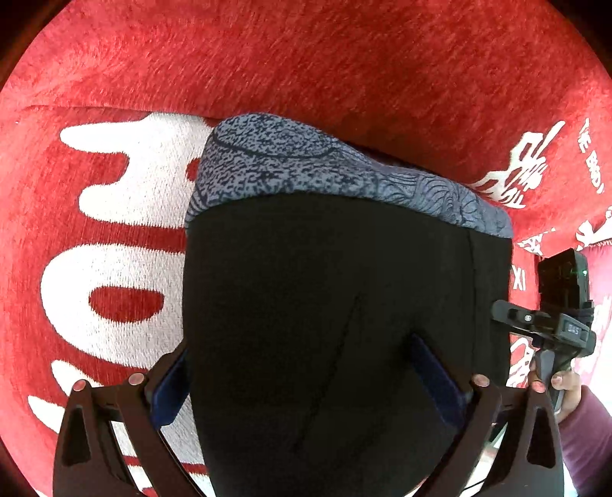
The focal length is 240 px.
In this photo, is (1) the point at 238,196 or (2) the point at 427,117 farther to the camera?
(2) the point at 427,117

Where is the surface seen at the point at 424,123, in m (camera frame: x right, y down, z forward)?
(0.074, -0.087, 0.121)

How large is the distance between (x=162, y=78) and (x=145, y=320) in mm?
134

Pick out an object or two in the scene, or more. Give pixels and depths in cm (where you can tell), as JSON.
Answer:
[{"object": "pants", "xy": [329, 306]}, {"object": "red blanket", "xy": [344, 69], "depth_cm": 9.2}]

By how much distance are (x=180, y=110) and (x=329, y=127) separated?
9.1cm

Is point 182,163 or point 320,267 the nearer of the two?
point 320,267

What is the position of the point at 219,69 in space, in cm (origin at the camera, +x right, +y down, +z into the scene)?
(-4.6, -9.8, 8.8)

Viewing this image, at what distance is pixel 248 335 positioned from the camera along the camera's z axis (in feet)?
0.251

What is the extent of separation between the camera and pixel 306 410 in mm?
77

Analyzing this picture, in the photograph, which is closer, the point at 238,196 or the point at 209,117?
the point at 238,196

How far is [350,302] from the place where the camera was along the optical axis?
0.308 ft

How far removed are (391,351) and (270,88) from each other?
14.4 centimetres

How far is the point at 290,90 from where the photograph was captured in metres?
0.104

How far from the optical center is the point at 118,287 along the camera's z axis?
0.097 meters

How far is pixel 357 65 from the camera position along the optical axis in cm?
8.9

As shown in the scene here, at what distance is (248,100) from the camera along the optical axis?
10.8 centimetres

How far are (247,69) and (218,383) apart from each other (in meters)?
0.141

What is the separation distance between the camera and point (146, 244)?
0.109 meters
